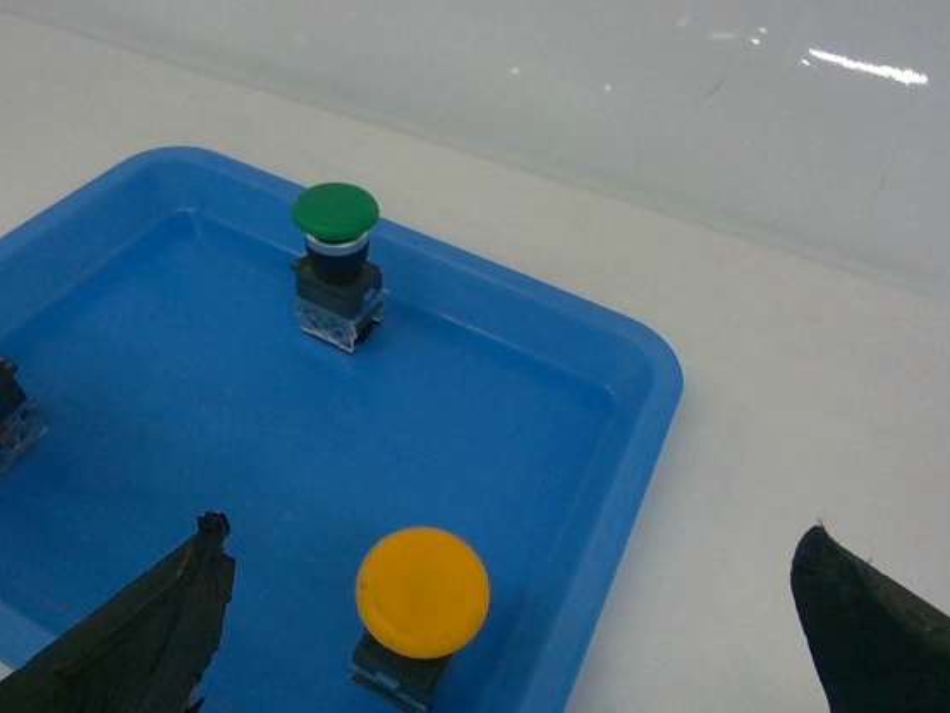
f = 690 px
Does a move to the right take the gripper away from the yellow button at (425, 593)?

yes

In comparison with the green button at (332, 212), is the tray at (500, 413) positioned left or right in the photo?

right

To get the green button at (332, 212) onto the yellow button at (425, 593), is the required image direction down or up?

down

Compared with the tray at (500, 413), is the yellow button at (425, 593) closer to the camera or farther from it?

closer

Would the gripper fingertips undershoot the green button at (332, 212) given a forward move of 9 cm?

yes

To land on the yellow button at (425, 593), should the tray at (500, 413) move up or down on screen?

down

